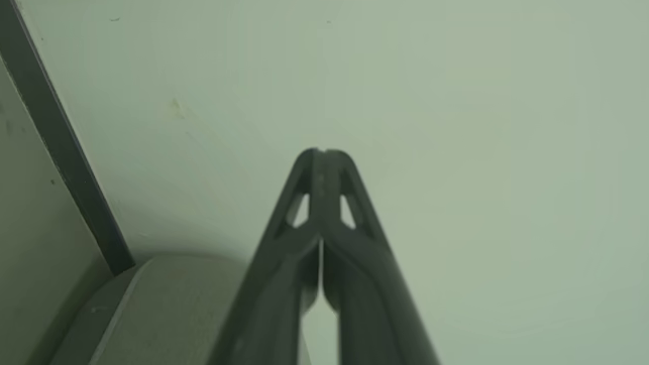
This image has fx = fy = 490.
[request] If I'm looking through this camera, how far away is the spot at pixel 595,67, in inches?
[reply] ~21.0 inches
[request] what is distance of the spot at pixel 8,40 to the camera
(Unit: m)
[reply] ~0.582 meters
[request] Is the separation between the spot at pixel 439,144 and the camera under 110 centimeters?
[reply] Yep
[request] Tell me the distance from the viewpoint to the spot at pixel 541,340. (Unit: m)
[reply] ~0.818 meters
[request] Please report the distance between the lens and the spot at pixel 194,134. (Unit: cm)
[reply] ~64.7 centimeters
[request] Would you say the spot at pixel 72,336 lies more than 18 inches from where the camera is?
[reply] Yep
